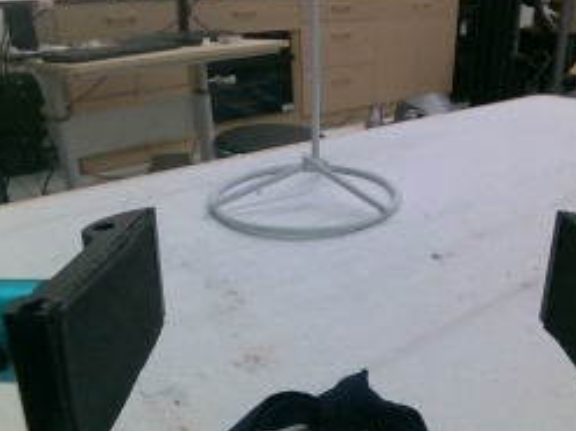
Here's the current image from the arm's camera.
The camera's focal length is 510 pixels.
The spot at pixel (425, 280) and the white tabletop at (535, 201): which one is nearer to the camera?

the spot at pixel (425, 280)

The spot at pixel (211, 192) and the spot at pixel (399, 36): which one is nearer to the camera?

the spot at pixel (211, 192)

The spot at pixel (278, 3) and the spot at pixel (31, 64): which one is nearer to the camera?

the spot at pixel (31, 64)

